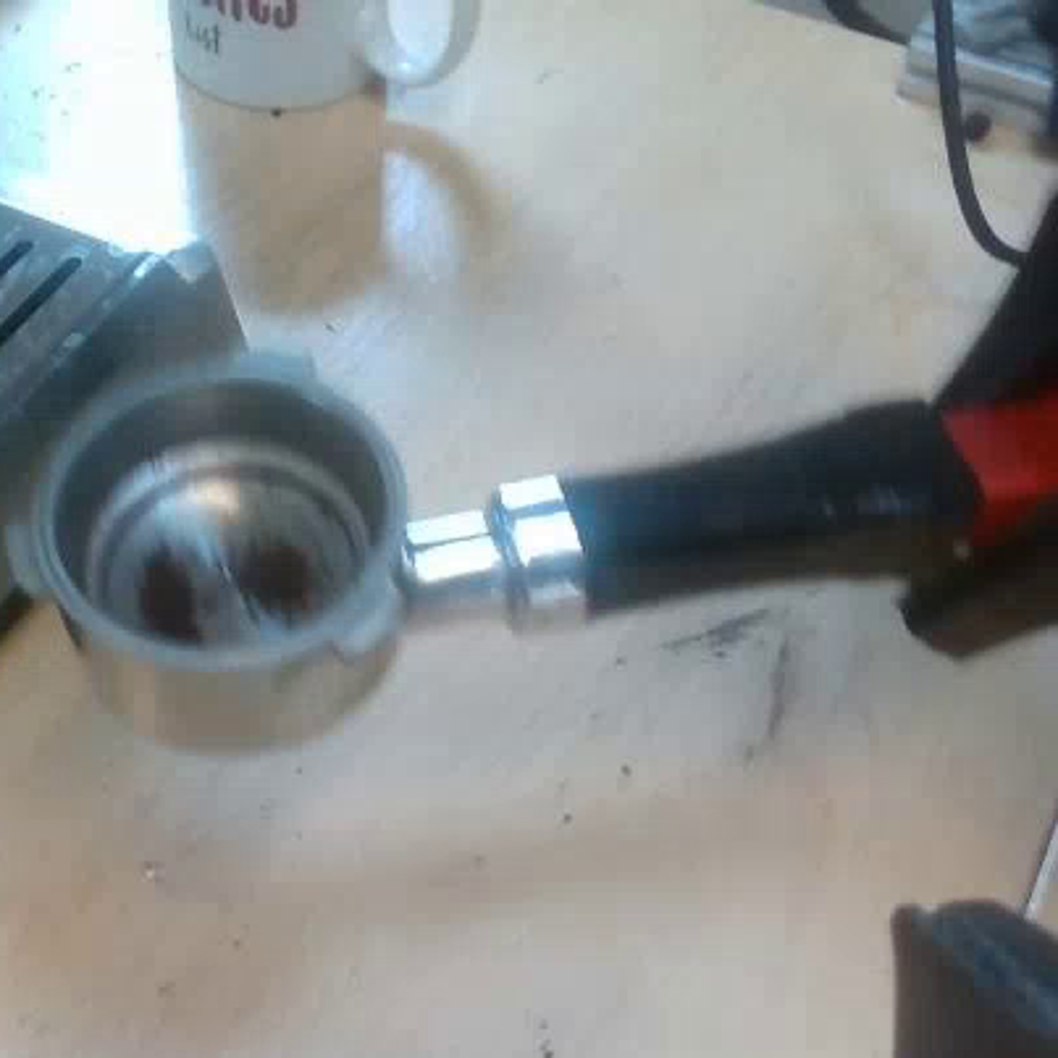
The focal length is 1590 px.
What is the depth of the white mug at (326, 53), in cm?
57.8
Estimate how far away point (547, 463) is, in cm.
46.8
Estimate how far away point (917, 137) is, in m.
0.572
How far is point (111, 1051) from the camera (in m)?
0.349
